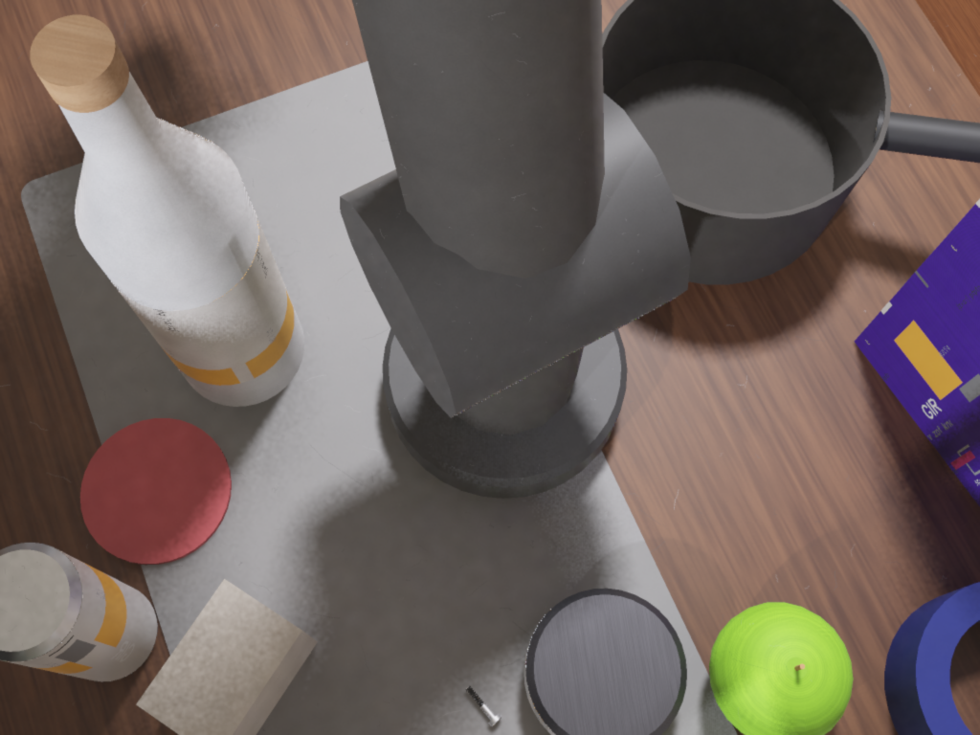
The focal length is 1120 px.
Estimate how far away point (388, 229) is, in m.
0.444
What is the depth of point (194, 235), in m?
0.487
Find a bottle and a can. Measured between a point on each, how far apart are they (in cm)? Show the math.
Bottle: at (170, 224), depth ≈ 47.7 cm
Can: at (605, 666), depth ≈ 58.8 cm
Offset across the image ≈ 29.2 cm
Depth offset = 58.8 − 47.7 = 11.1 cm
Distance = √(offset across the image² + depth offset²) = √(29.2² + 11.1²) = 31.2 cm
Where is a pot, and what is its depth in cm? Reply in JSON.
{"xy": [761, 120], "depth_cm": 73.7}
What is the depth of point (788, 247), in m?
0.665
